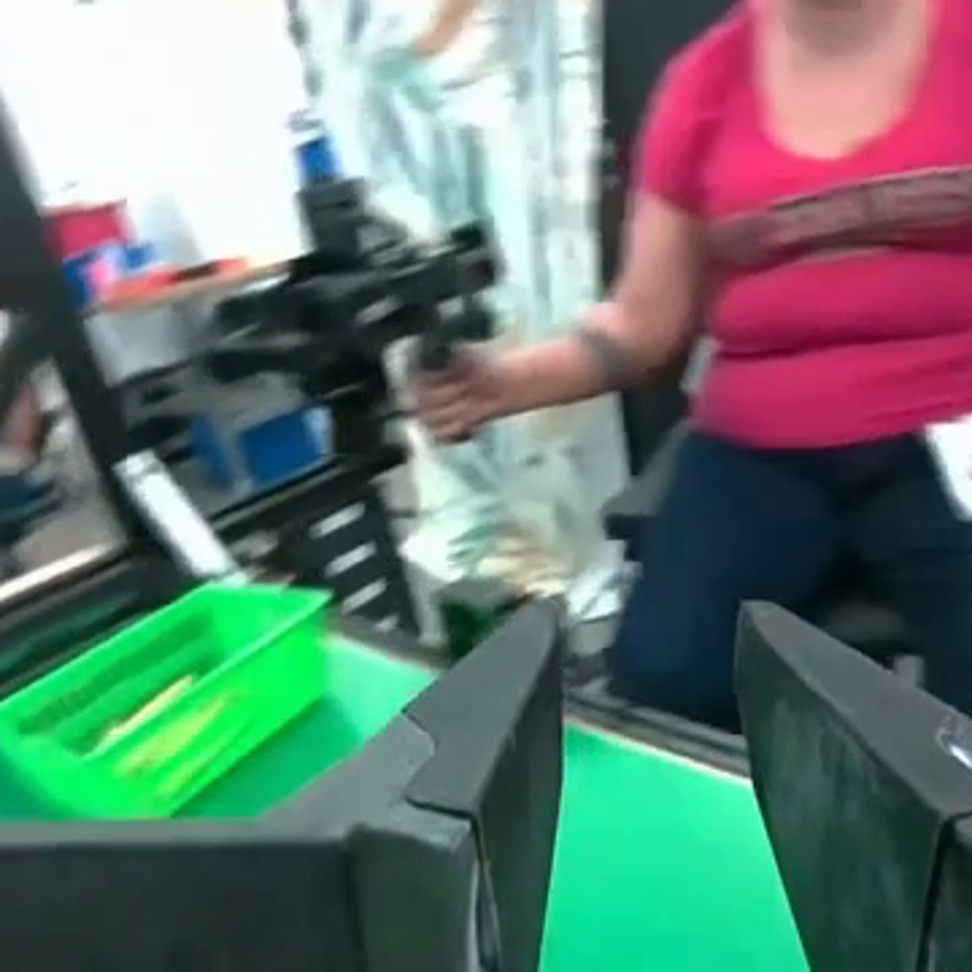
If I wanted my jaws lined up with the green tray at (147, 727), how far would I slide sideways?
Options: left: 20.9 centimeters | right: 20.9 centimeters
left: 20.9 centimeters
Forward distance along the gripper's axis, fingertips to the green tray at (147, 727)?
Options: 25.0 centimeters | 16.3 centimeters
25.0 centimeters
